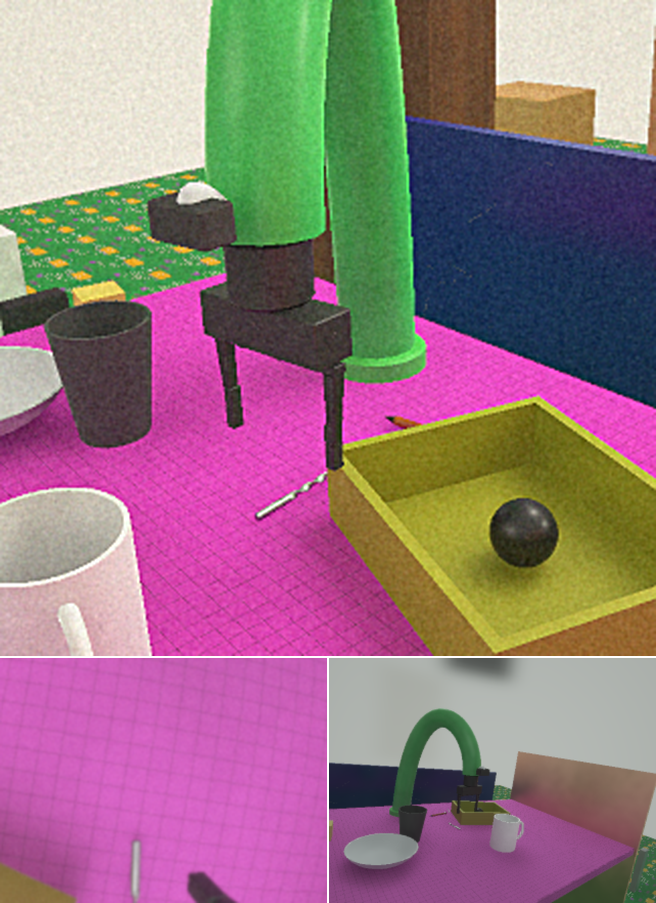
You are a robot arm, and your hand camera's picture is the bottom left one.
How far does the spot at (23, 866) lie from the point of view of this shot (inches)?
8.3in.
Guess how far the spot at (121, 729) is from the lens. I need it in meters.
I'd say 0.217m.
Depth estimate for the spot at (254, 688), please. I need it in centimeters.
Looks like 23.2cm.
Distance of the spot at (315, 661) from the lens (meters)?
Maybe 0.241m.
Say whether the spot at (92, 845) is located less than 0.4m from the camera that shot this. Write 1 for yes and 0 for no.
1
